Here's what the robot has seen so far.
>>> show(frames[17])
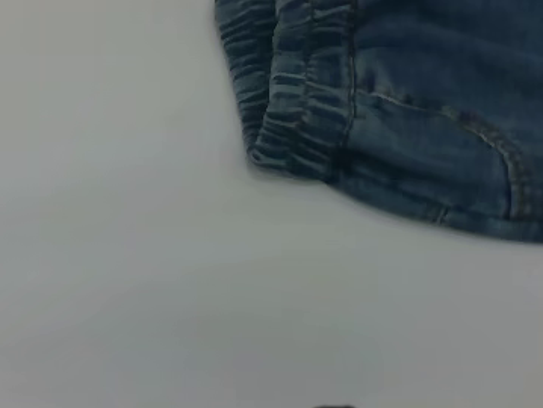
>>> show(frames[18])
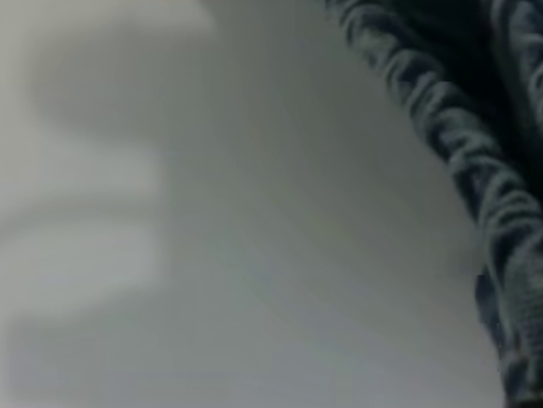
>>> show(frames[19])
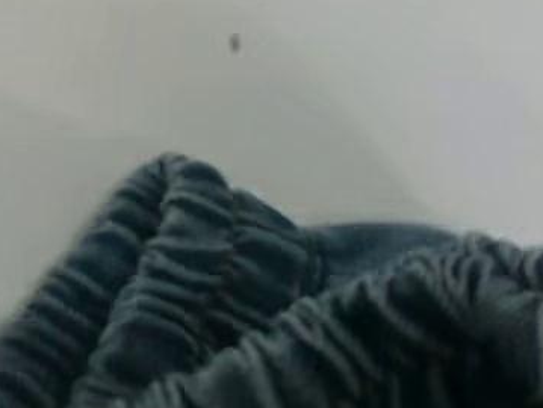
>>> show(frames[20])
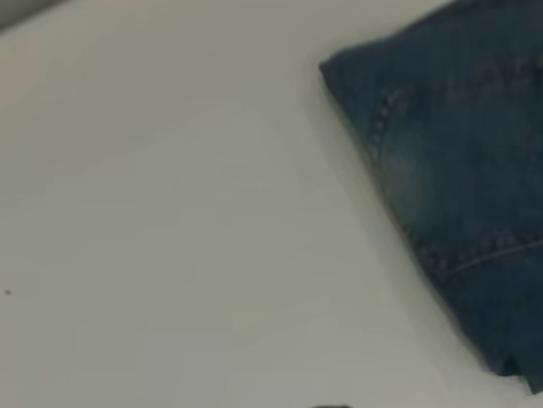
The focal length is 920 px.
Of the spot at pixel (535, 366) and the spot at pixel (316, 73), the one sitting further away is the spot at pixel (316, 73).
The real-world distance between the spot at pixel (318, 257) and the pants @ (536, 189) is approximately 5.2 inches.
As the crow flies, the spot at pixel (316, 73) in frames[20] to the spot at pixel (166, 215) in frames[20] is 5.4 inches.
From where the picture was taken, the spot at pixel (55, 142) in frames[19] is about 7.1 inches away.
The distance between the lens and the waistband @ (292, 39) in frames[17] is 18.5 inches.
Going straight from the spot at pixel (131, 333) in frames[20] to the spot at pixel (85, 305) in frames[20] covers 1.4 inches.
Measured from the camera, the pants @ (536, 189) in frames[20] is 21.2 inches away.
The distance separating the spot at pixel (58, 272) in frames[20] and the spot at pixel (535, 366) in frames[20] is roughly 11.4 inches.
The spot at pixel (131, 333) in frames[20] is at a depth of 21.9 inches.
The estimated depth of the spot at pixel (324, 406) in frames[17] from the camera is 15.6 inches.
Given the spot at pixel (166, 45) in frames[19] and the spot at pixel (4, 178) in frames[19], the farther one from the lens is the spot at pixel (166, 45) in frames[19].
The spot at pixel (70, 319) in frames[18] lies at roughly 9.0 inches from the camera.
